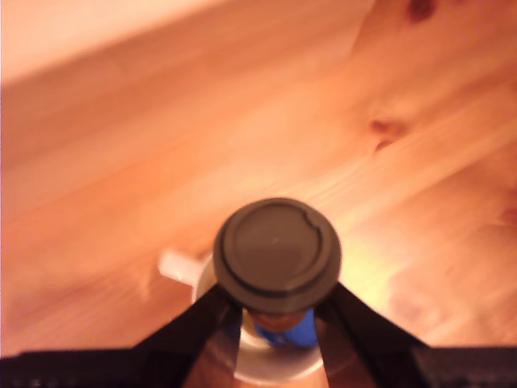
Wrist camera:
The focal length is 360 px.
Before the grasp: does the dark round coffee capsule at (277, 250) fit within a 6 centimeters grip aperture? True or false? true
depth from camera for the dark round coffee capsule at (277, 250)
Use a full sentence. Looking through the camera, the dark round coffee capsule at (277, 250) is about 8.7 centimeters away.
